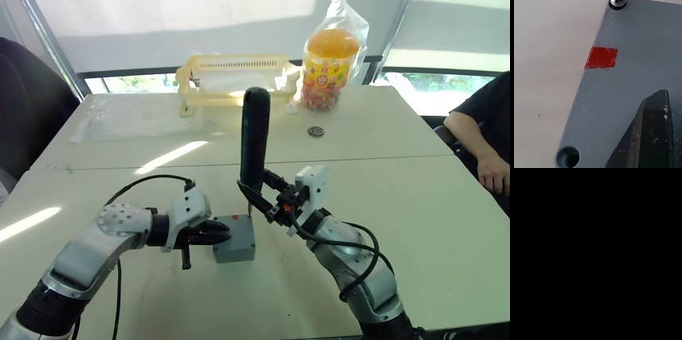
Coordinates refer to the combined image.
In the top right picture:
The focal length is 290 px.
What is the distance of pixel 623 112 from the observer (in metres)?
0.10

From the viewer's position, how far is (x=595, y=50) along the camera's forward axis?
114 millimetres

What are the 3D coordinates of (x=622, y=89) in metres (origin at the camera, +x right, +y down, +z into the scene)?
(0.009, 0.002, 0.105)

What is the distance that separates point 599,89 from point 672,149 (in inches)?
1.79

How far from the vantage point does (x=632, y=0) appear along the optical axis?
122 mm

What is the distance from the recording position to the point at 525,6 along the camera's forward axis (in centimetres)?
21.4

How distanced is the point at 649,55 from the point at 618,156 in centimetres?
5.0

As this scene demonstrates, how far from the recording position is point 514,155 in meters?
0.16

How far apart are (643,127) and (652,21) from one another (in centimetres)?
5.6

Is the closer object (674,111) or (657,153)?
(657,153)

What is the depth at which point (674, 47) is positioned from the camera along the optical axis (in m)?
0.11

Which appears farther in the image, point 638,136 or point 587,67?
point 587,67

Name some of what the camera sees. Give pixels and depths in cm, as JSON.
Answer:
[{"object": "lid", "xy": [680, 77], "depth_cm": 10.2}]

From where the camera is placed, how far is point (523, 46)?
0.20 meters

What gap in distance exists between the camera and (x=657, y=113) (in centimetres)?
7.9

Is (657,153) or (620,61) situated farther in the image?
(620,61)

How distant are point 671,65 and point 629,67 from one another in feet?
0.05

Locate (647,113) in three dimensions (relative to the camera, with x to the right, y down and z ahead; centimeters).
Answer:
(1.4, 0.8, 8.0)
